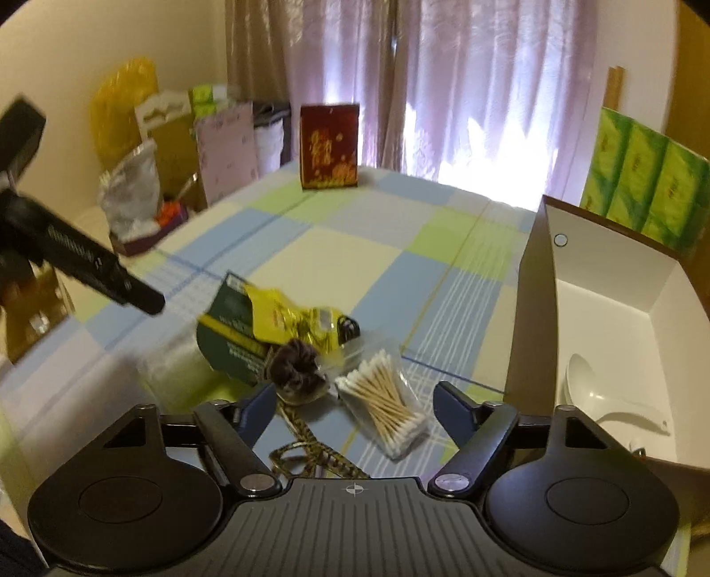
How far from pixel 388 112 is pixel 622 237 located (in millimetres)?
1133

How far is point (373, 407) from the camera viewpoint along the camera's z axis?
0.22 m

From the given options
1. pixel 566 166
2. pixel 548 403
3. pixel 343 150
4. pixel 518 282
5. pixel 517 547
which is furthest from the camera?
pixel 566 166

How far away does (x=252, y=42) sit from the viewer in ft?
3.96

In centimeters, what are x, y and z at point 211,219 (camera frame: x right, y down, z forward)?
(-22.3, -14.0, 48.3)

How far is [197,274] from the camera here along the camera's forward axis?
0.38 meters

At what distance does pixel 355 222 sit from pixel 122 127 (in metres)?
1.17

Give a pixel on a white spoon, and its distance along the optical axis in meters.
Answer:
(594, 399), 0.239 meters

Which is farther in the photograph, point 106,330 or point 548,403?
point 106,330

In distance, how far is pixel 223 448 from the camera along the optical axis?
0.07 m

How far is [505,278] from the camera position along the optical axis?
0.39m

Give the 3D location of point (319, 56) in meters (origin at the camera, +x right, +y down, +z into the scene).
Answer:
(-0.135, -1.076, 1.126)

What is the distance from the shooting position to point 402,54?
982 mm

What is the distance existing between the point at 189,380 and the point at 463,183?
1.31m

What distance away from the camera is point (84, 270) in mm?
150

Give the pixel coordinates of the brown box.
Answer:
(532, 310)

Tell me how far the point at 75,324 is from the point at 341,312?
1.086 ft

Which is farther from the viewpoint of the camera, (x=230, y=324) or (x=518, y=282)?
(x=518, y=282)

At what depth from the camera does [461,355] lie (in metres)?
0.30
